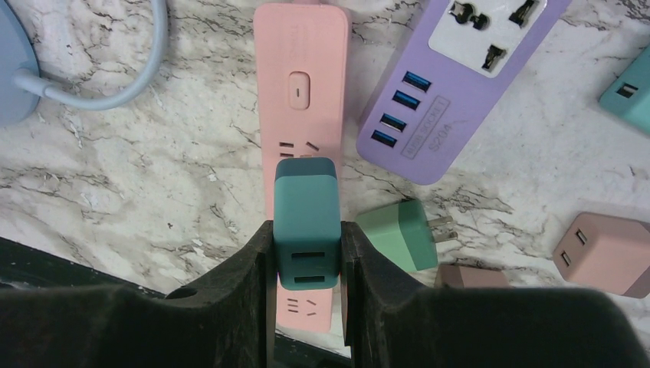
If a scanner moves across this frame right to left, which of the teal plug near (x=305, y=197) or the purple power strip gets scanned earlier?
The purple power strip
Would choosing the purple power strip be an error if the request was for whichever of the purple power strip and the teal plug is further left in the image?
Yes
